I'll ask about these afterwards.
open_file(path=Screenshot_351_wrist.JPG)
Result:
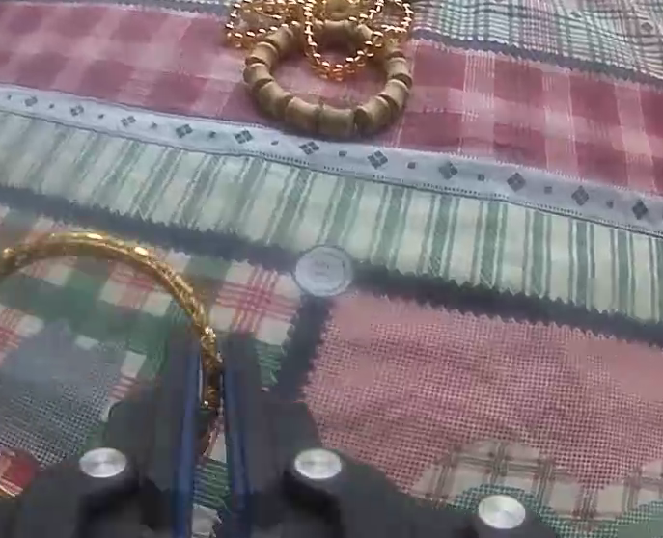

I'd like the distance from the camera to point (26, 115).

about 28.3 cm

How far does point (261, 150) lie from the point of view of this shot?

about 26.7 cm

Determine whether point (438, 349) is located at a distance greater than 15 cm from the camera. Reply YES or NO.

YES

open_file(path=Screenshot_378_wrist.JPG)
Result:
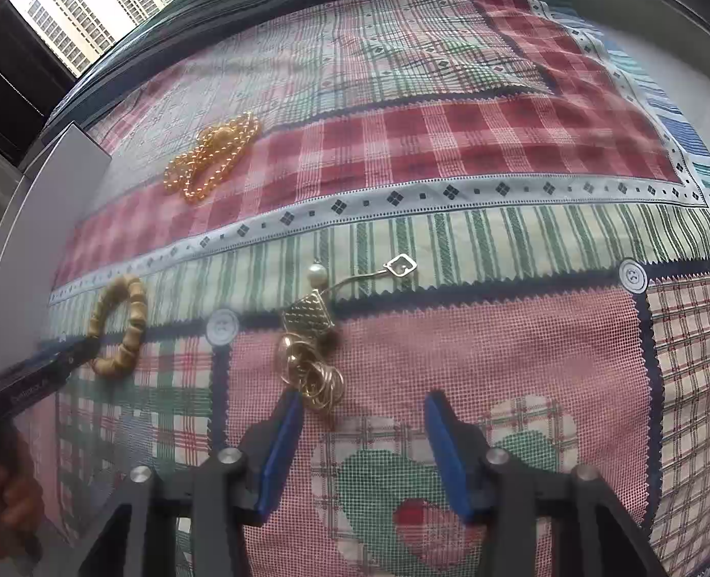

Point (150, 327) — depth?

about 18.8 cm

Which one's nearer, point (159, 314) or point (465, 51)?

point (159, 314)

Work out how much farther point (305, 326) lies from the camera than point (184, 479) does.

about 9.2 cm

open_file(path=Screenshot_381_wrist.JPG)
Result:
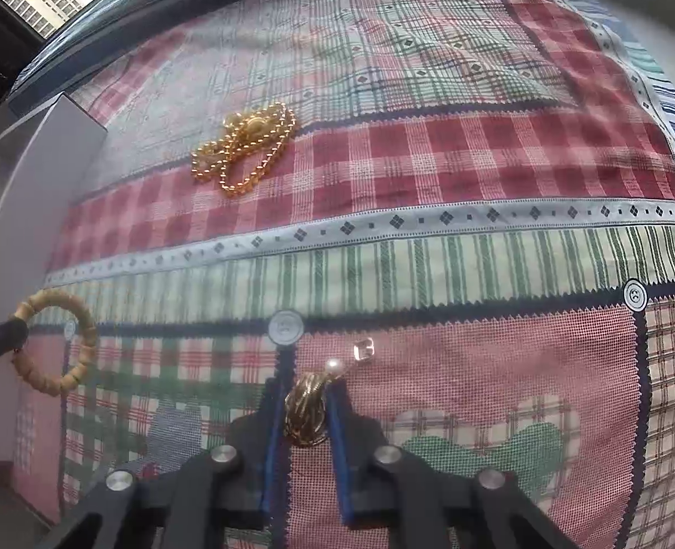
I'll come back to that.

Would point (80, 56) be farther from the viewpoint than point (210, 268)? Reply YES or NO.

YES

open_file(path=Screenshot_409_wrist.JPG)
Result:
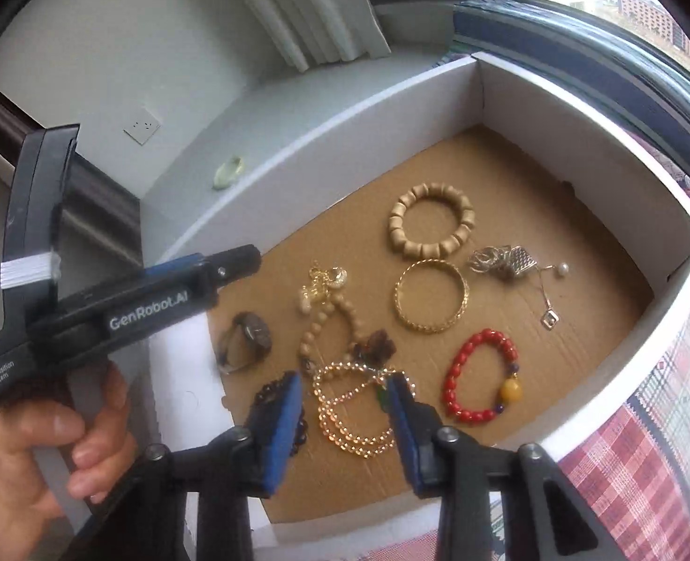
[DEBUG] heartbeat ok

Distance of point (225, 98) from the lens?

about 67.4 cm

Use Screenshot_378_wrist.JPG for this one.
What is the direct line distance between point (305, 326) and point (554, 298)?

about 12.6 cm

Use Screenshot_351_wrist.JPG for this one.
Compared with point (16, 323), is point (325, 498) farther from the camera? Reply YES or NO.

NO

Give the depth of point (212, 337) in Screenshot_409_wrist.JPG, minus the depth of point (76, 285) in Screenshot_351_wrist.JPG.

8.8 cm

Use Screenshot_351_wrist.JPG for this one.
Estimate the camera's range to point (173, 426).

about 8.8 cm

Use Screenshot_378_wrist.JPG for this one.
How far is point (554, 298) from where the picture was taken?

about 13.5 cm

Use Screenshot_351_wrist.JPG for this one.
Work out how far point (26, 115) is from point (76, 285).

about 11.9 cm

